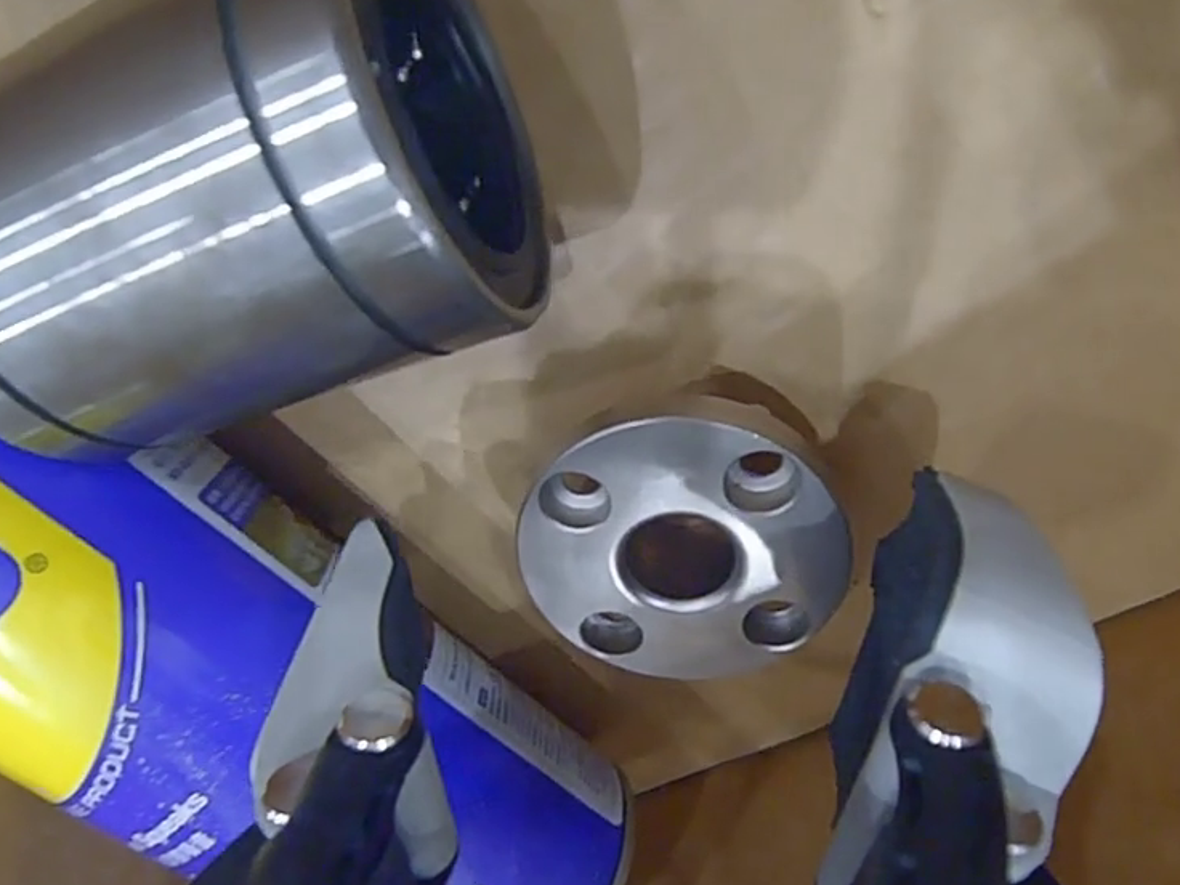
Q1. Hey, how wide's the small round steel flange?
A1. The small round steel flange: about 2.1 inches.

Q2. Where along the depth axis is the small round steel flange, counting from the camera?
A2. It's roughly 5.4 inches from the lens.

